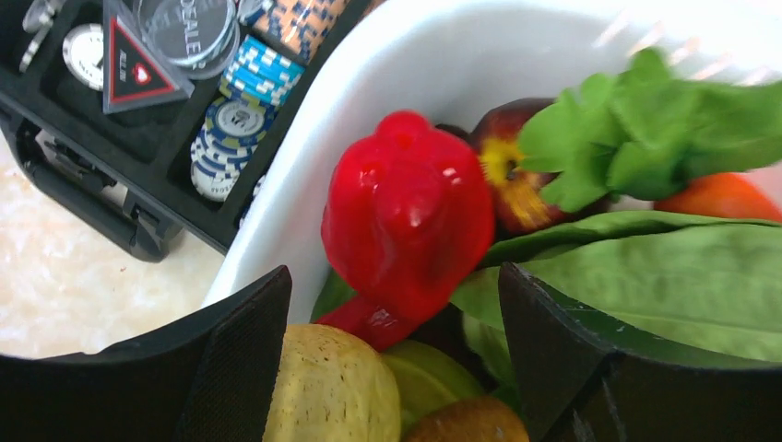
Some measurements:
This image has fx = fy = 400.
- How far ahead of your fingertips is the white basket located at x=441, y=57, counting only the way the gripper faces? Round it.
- The white basket is 6 cm ahead.
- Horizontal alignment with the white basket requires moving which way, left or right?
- I'm going with right.
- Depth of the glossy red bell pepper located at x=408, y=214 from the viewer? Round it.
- The glossy red bell pepper located at x=408, y=214 sits about 13 cm away.
